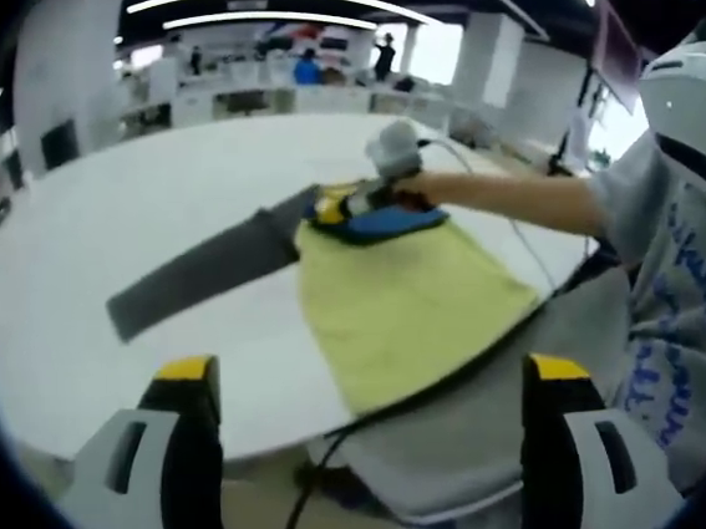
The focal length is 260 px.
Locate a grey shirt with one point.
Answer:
(696,305)

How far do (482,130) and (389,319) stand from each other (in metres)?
3.641

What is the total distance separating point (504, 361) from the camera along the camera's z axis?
0.305m

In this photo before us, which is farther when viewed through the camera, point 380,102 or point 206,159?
point 380,102

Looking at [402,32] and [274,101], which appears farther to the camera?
[402,32]

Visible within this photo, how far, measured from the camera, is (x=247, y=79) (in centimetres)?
181.3

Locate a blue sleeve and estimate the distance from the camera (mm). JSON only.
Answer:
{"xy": [391, 220], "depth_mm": 492}

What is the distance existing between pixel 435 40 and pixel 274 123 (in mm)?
5798

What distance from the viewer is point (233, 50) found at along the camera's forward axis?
4.209 m

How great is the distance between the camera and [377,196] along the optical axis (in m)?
0.344

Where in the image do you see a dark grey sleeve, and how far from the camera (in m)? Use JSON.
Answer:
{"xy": [198, 274], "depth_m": 0.341}

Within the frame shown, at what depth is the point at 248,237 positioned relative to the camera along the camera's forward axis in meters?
0.414

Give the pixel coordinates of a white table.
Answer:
(112, 218)

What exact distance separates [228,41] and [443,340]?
7.220m

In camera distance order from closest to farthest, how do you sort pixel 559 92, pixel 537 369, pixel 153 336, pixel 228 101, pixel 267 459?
pixel 537 369, pixel 267 459, pixel 153 336, pixel 228 101, pixel 559 92

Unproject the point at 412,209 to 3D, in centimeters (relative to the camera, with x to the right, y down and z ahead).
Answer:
(8.7, -8.0, 37.5)

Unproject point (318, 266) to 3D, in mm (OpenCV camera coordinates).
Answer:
(-50, 4, 380)

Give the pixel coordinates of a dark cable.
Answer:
(320, 467)

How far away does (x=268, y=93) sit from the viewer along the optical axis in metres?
2.690

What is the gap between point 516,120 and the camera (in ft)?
12.748

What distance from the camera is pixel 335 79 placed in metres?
2.180

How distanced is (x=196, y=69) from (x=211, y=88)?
4.417 m
